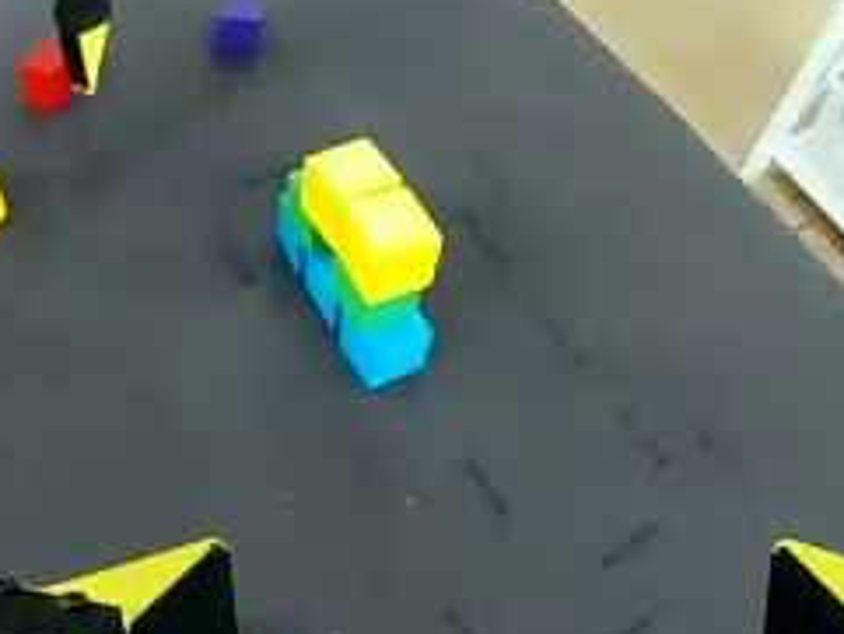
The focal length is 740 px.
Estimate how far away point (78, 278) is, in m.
0.324
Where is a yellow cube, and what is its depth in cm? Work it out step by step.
Position in the image: (390, 257)
Endpoints: (365, 198), (412, 292)
Size in pixels = √((412 - 365)² + (292 - 198)²) = 105 px
Actual size ≈ 4.1 cm
Distance from the camera = focal length · actual size / size in pixels = 740 · 4.1 / 105 = 28.9 cm
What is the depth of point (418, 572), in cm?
28.8
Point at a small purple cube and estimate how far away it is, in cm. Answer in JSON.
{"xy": [243, 40], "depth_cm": 45.1}
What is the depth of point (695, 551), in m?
0.327
